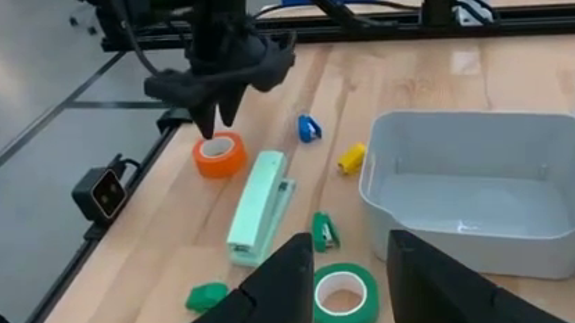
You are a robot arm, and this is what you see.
**is point <107, 205> more distant from the lens than point <56, 65>**
No

**is point <2, 165> more distant from the lens than point <362, 6>**
Yes

**is point <79, 189> more distant from the lens than point <298, 150>**
No

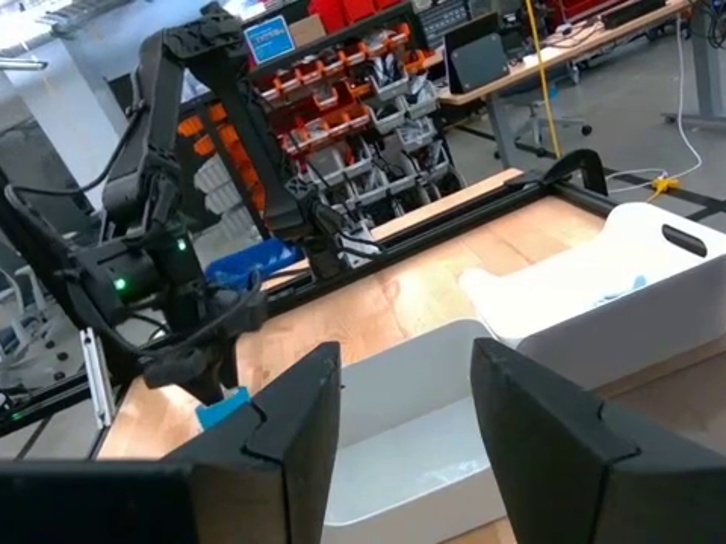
**is point <649, 405> more distant from the lens than point <8, 313>**
No

**is point <93, 38> more distant from the lens than point <572, 328>**
Yes

**is point <112, 307> more distant from the lens than point <522, 256>**
No

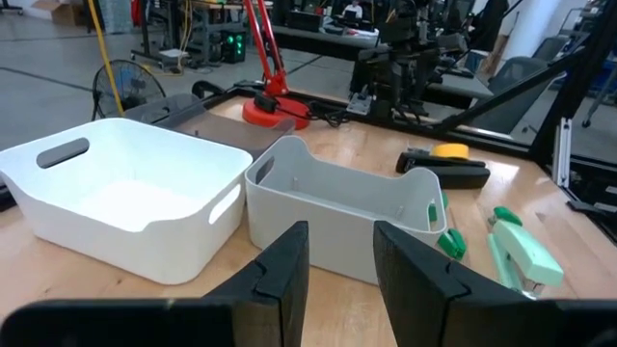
**is point <174, 43> more distant from the lens than point <30, 92>**
Yes

**is point <264, 53> more distant from the lens than point <385, 35>**
Yes

**is point <553, 264> more distant from the lens than point <302, 158>**
No

